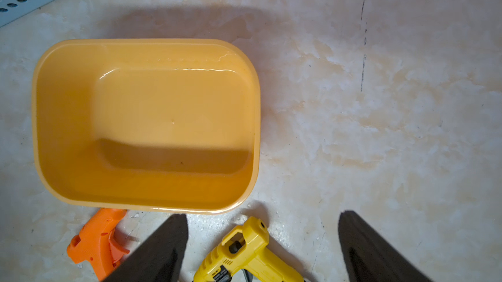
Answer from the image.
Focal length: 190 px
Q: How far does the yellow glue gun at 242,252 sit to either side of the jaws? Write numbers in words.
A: One inch to the left.
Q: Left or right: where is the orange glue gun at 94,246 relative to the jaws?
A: Left.
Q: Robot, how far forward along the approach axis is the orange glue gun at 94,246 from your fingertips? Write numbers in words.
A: Four inches.
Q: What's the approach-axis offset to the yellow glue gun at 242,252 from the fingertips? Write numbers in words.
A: Three inches.
